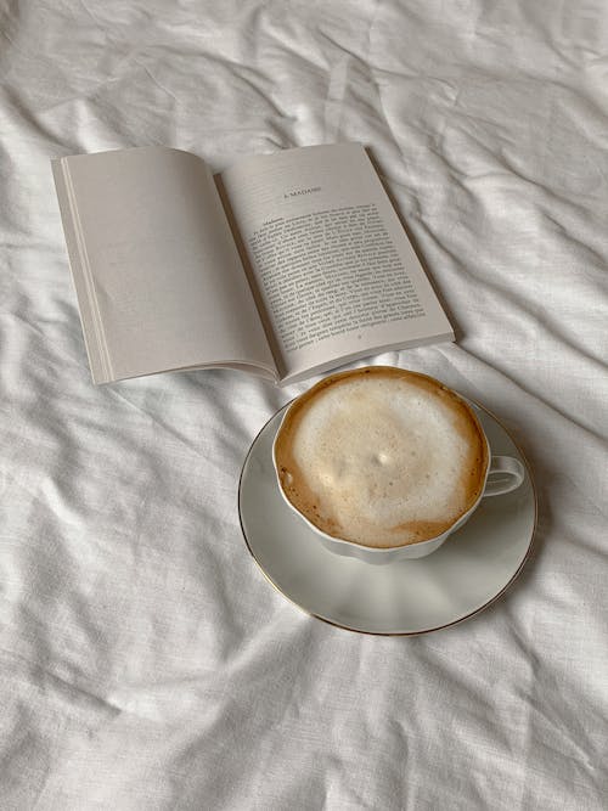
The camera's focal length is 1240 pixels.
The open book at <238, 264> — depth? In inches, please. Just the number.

29.2

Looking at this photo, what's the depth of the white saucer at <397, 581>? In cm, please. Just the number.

59.3

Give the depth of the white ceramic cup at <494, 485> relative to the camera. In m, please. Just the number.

0.604

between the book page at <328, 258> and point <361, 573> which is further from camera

book page at <328, 258>

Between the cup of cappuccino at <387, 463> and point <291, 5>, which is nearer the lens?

cup of cappuccino at <387, 463>

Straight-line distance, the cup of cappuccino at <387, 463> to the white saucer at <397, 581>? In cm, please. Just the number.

5.8

